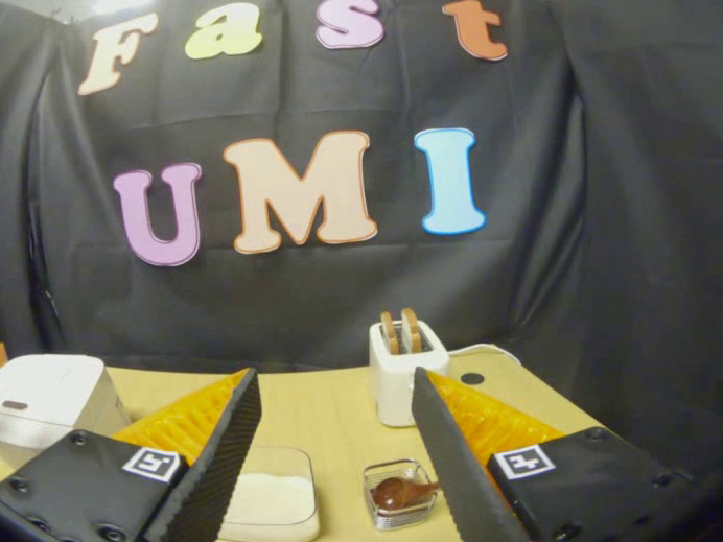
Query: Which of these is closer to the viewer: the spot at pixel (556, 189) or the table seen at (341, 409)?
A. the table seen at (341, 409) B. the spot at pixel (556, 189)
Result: A. the table seen at (341, 409)
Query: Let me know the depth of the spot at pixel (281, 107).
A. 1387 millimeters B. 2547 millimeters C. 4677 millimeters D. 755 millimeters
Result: D. 755 millimeters
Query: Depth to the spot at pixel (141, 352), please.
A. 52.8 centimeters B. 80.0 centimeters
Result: B. 80.0 centimeters
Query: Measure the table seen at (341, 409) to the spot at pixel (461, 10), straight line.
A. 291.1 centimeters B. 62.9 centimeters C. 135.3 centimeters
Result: C. 135.3 centimeters
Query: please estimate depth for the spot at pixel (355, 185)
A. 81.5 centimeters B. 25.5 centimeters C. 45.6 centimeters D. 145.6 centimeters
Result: A. 81.5 centimeters
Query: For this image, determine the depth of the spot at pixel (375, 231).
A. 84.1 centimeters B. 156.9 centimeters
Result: A. 84.1 centimeters
